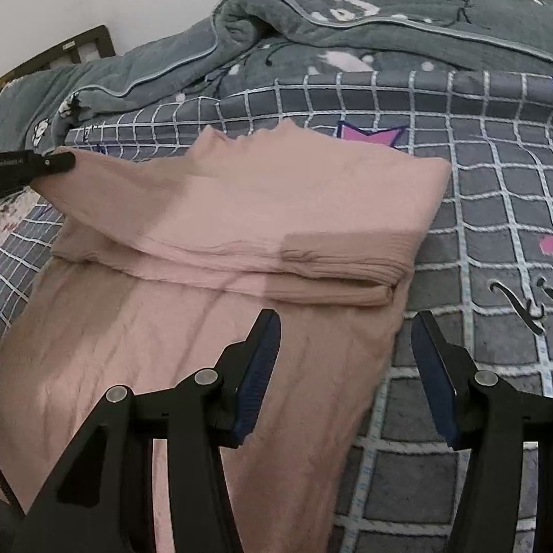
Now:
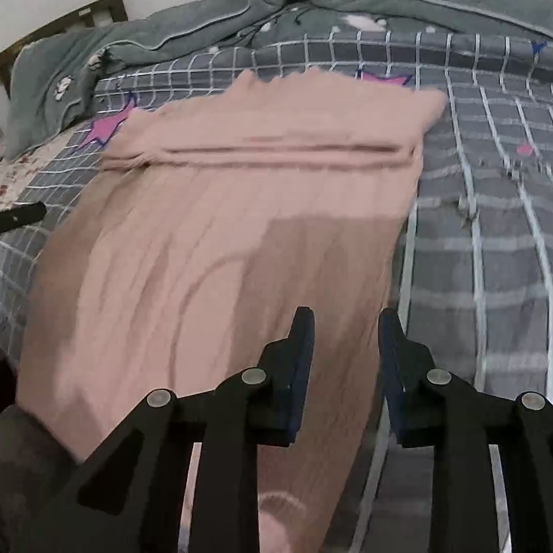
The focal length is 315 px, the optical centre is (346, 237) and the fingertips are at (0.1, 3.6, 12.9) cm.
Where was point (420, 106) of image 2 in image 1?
[414, 182]
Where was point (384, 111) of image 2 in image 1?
[369, 186]
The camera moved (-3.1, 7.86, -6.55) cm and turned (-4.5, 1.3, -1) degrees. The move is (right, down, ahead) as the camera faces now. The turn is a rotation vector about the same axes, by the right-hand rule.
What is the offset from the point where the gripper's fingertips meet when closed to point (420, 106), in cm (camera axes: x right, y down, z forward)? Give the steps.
Match in image 1: (414, 182)
Lens distortion: too large to triangulate
Estimated depth ≈ 29.8 cm
Right of the camera ≈ 7.6 cm
Down from the camera ≈ -13.5 cm
Offset = (right, down, depth) - fingertips = (7.6, -13.5, 29.8) - (0.1, 3.6, 12.9) = (7.5, -17.1, 16.9) cm
Between the fingers? no
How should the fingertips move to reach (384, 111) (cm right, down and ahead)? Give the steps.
Match in image 1: (369, 186)
Lens distortion: too large to triangulate
Estimated depth ≈ 29.2 cm
Right of the camera ≈ 3.8 cm
Down from the camera ≈ -12.5 cm
Offset = (right, down, depth) - fingertips = (3.8, -12.5, 29.2) - (0.1, 3.6, 12.9) = (3.7, -16.1, 16.3) cm
Between the fingers? no
